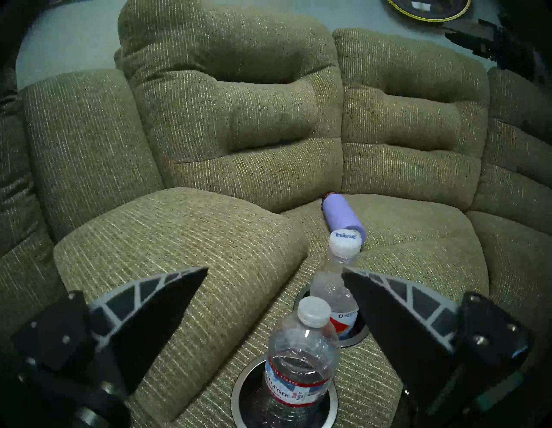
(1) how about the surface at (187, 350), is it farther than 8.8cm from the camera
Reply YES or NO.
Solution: YES
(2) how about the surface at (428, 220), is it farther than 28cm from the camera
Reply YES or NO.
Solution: YES
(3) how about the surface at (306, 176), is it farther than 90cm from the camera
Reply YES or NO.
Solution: NO
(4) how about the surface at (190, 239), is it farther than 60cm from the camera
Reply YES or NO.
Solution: NO
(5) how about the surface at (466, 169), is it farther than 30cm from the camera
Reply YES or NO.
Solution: YES
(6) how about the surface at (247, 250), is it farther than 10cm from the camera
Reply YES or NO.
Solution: YES
